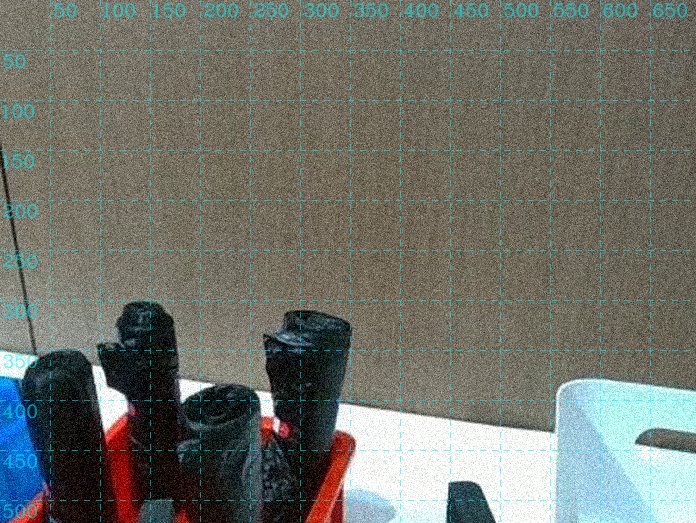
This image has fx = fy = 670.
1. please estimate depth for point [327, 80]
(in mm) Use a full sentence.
The range from the camera to point [327, 80] is 567 mm.
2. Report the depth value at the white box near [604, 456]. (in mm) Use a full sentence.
In this image, the depth of the white box near [604, 456] is roughly 471 mm.
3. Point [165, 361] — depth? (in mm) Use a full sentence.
The photo places point [165, 361] at a depth of 446 mm.
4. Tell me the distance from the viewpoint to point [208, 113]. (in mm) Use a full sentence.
The estimated depth of point [208, 113] from the camera is 601 mm.
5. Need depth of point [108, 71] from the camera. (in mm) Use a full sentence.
Measured from the camera, point [108, 71] is 612 mm away.
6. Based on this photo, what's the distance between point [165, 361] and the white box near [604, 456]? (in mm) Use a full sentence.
The segment joining point [165, 361] and the white box near [604, 456] has a length of 313 mm.
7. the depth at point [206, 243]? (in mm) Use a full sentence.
The camera sees point [206, 243] at a depth of 641 mm.
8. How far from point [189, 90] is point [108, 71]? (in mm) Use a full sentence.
As the crow flies, point [108, 71] to point [189, 90] is 83 mm.
